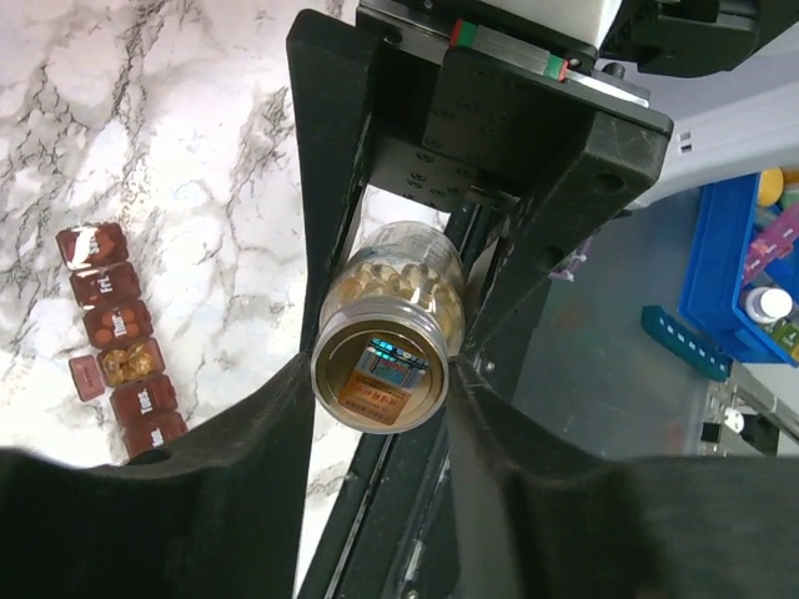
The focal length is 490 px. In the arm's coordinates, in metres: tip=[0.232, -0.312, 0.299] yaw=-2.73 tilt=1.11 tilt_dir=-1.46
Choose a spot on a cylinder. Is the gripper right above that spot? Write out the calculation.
Cylinder: at (392, 323)
Going straight down, the gripper lands at: (382, 367)
Gap right in the image ~ -0.006 m (measured parallel to the ground, though from here the point appears right of the landing spot)
Gap up in the image ~ 0.011 m
Image right, in the arm's axes = (cos(yaw), sin(yaw)) = (cos(-2.73), sin(-2.73)) = (-0.916, -0.400)
Image up, in the arm's axes = (-sin(yaw), cos(yaw)) = (0.400, -0.916)
Move = gap right * image right + gap up * image up = -0.006 * (-0.916, -0.400) + 0.011 * (0.400, -0.916) = (0.010, -0.008) m
Target = tip + move = (0.232, -0.312) + (0.010, -0.008) = (0.242, -0.320) m
Distance to move = sqrt(0.010**2 + (-0.008)**2) = 0.013 m
Lined up (within 0.02 m)? 0.013 < 0.02, so yes
